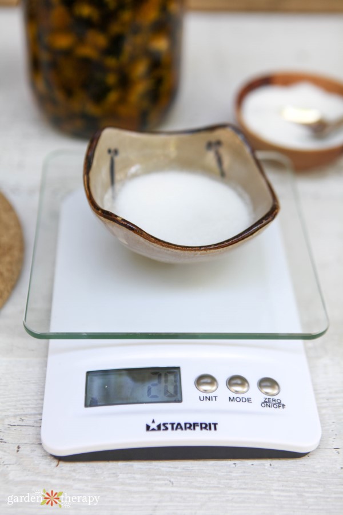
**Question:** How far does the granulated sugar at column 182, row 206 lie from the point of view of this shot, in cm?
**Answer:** 46.9 cm

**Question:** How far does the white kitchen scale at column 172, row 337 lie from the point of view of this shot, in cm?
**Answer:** 43.8 cm

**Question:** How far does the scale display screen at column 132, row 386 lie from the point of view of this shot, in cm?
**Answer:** 42.5 cm

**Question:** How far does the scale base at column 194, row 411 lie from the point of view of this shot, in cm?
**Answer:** 41.7 cm

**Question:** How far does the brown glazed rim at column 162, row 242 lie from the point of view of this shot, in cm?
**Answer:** 41.6 cm

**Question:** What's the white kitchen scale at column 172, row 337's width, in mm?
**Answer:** 159 mm

